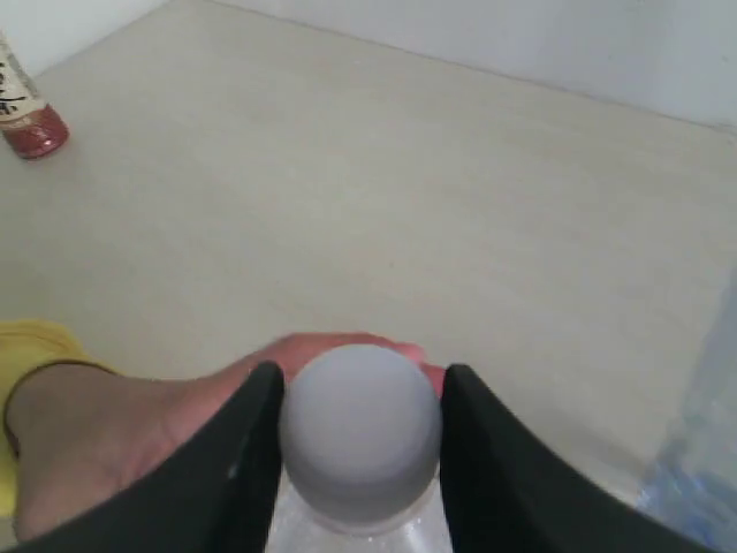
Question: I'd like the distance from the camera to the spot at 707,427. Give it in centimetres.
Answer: About 35.4 centimetres

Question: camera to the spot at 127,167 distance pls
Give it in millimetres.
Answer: About 633 millimetres

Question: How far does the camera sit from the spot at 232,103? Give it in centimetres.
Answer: About 70.3 centimetres

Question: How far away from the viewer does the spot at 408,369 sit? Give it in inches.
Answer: About 4.4 inches

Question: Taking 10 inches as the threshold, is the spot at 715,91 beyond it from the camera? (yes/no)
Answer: Yes

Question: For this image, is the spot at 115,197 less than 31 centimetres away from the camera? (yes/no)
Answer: No

